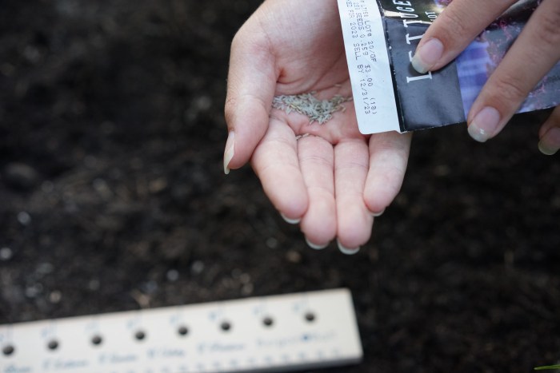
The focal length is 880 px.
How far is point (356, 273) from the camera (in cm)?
51.6
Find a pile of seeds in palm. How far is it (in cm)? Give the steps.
Pixel: (310, 105)
Edges: (272, 103), (345, 108)
Apparent size = √((345 - 272)² + (108 - 103)²) = 73 px
Actual size ≈ 3.7 cm
Distance from the camera = focal length · actual size / apparent size = 880 · 3.7 / 73 = 44.6 cm
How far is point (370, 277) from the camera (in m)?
0.514
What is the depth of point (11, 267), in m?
0.520
